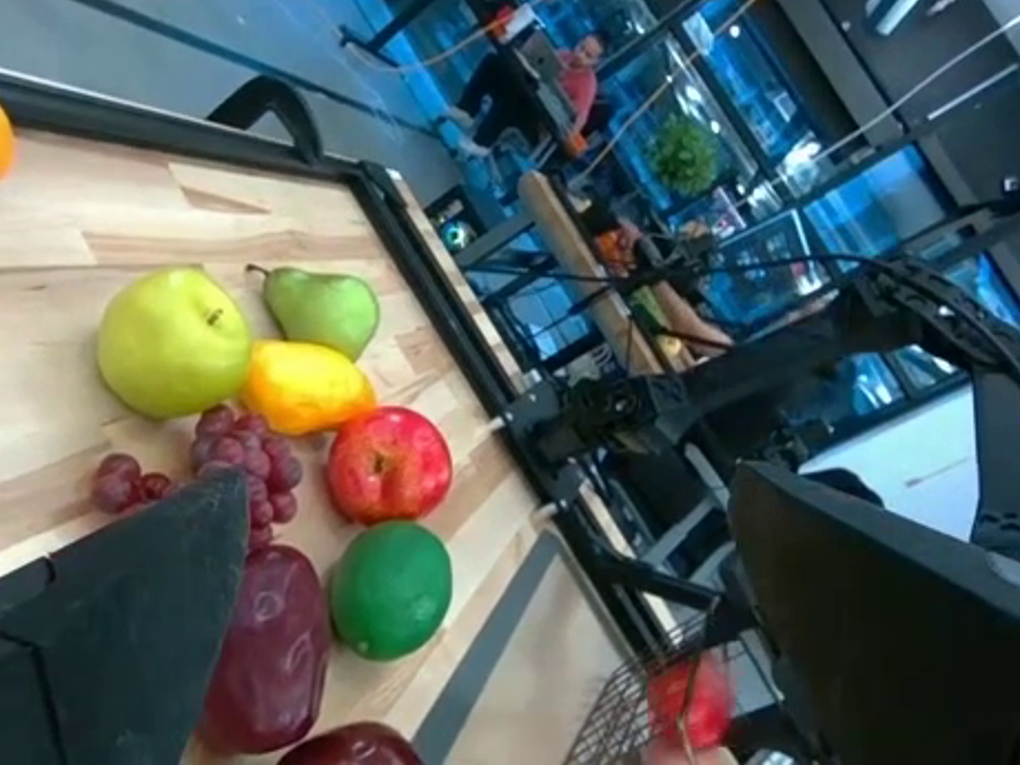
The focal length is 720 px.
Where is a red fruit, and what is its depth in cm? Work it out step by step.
Position in the image: (389, 455)
Endpoints: (326, 471), (449, 457)
Apparent span = √((449 - 326)² + (471 - 457)²) = 124 px
Physical span ≈ 8.2 cm
Distance = focal length · physical span / apparent span = 720 · 8.2 / 124 = 47.6 cm
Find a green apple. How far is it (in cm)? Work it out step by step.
Position in the image: (174, 335)
Endpoints: (102, 376), (241, 312)
Apparent span = √((241 - 102)² + (376 - 312)²) = 153 px
Physical span ≈ 7.7 cm
Distance = focal length · physical span / apparent span = 720 · 7.7 / 153 = 36.2 cm
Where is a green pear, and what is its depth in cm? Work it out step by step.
Position in the image: (324, 311)
Endpoints: (265, 289), (377, 325)
Apparent span = √((377 - 265)² + (325 - 289)²) = 118 px
Physical span ≈ 8.6 cm
Distance = focal length · physical span / apparent span = 720 · 8.6 / 118 = 52.5 cm
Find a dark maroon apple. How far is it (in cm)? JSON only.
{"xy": [267, 684], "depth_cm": 29.2}
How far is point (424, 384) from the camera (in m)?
0.686
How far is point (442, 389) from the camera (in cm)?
71.8
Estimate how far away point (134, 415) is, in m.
0.374
